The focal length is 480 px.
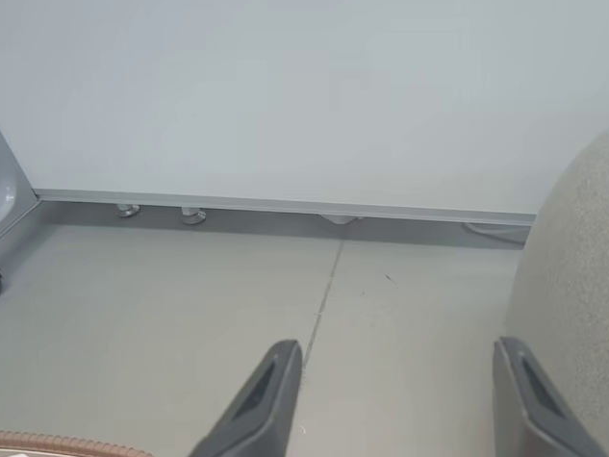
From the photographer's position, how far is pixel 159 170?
70.9cm

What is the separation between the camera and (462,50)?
0.527 meters

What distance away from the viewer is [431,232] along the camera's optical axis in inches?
27.57

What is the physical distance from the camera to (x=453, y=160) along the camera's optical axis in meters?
0.612

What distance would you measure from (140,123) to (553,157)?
53.9 centimetres

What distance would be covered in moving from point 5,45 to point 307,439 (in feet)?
1.892

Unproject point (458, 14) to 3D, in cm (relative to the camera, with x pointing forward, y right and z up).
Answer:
(50.6, 16.5, 23.0)

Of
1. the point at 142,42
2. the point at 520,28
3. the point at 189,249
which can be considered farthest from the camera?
the point at 189,249

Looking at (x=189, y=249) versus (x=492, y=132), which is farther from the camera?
(x=189, y=249)

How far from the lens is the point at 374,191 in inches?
26.21

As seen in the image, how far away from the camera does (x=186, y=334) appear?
59.7 centimetres

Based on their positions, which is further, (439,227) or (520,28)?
(439,227)

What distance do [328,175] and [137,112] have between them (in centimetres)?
25.4

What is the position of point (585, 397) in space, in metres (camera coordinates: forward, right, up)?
(0.214, 0.142, -0.086)

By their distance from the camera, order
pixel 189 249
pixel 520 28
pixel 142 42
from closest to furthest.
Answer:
pixel 520 28 < pixel 142 42 < pixel 189 249

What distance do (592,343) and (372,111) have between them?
431 mm

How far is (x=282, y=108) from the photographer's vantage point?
61.4cm

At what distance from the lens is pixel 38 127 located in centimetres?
70.0

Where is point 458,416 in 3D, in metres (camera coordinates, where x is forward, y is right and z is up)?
(0.455, 0.157, -0.194)

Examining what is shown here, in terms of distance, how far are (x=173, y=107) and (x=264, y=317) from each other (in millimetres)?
288

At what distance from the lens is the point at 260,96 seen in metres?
0.610

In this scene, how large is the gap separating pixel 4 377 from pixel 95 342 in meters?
0.099
